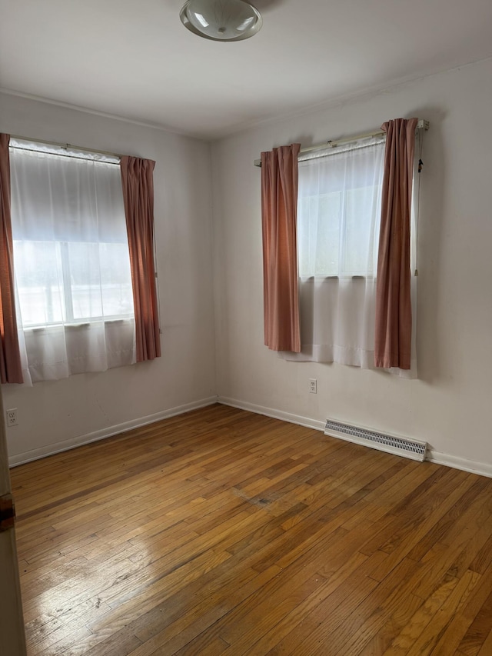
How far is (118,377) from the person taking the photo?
13.0ft

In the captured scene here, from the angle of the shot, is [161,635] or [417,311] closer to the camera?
[161,635]

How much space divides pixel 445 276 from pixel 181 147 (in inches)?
108

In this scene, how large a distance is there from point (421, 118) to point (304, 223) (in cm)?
113

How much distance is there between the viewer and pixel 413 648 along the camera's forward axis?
1651 mm

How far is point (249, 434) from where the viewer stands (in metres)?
3.87

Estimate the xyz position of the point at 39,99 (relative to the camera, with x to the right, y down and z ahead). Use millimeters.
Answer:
(-1528, -1691, 3316)

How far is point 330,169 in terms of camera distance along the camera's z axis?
11.7 ft

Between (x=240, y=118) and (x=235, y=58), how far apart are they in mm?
1146

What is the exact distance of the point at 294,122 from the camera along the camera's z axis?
3850 mm

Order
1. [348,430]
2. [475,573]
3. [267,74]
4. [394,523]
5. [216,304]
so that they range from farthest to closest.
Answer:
[216,304] → [348,430] → [267,74] → [394,523] → [475,573]

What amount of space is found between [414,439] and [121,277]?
2.71 m

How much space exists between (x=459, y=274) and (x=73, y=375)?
3015 millimetres

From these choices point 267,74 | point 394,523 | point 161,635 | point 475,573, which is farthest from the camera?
point 267,74

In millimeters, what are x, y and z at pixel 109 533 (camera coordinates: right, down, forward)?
(-745, 1121, 2445)

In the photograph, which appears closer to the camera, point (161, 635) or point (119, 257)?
point (161, 635)

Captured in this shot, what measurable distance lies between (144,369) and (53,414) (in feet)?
2.90

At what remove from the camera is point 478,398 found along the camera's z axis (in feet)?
9.89

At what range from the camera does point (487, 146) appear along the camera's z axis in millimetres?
2842

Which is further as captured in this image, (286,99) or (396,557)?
(286,99)

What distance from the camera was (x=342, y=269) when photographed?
3568 millimetres

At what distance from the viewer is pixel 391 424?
347 centimetres

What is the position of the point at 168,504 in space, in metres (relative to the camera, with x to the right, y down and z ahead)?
(-0.47, 1.08, 2.74)
